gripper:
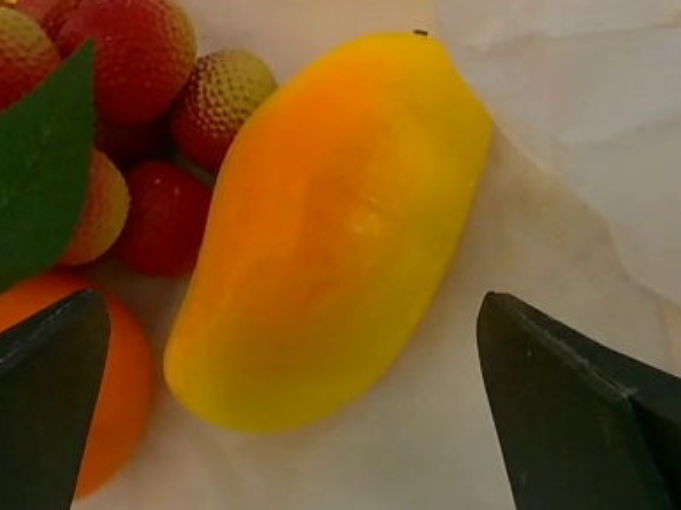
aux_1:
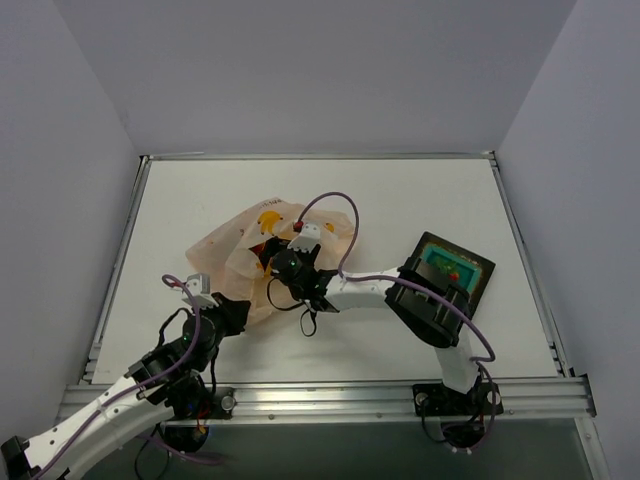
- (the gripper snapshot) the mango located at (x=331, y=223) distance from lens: 6 inches.
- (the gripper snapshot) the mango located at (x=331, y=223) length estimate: 4 inches.
